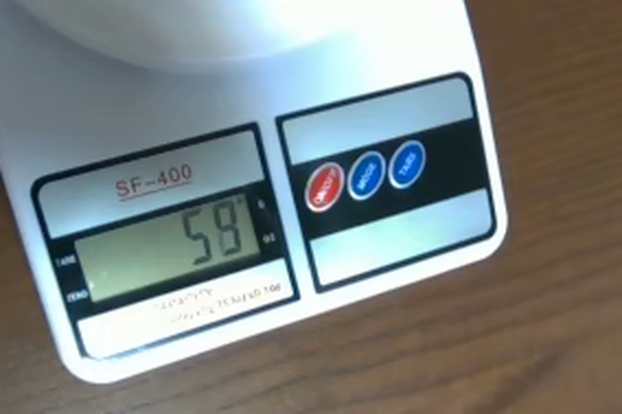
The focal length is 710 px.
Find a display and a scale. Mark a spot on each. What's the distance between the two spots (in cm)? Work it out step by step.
Display: at (150, 253), depth ≈ 20.6 cm
Scale: at (242, 132), depth ≈ 20.9 cm
Difference in the image plane ≈ 4.4 cm
Depth difference = 20.9 − 20.6 = 0.3 cm
Distance = √(difference in the image plane² + depth difference²) = √(4.4² + 0.3²) = 4.4 cm
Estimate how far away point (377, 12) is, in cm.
21.9
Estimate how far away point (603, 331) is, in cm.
26.9
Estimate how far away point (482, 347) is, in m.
0.255
